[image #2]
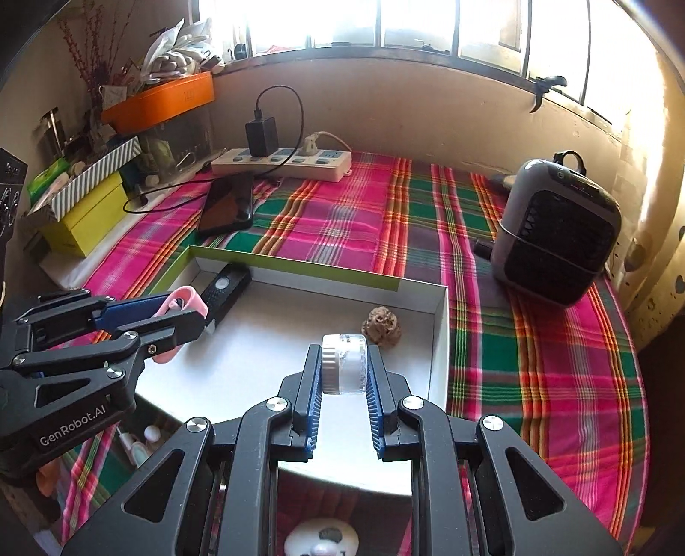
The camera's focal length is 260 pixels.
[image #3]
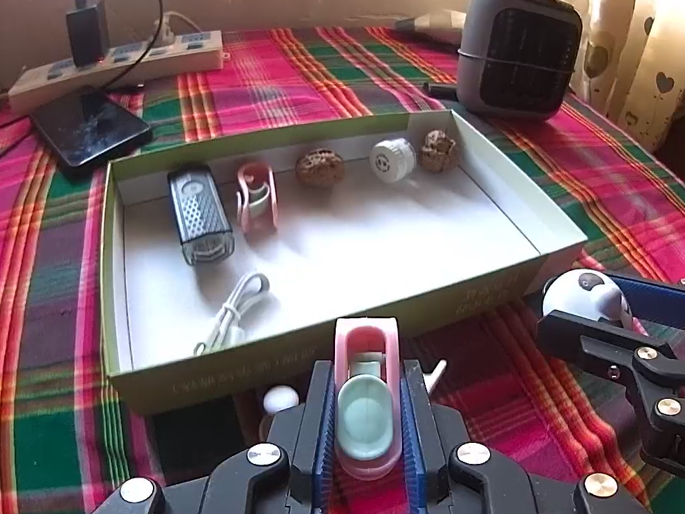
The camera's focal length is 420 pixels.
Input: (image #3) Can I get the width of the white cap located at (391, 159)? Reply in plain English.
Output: From the image, the width of the white cap located at (391, 159) is estimated at 1.2in.
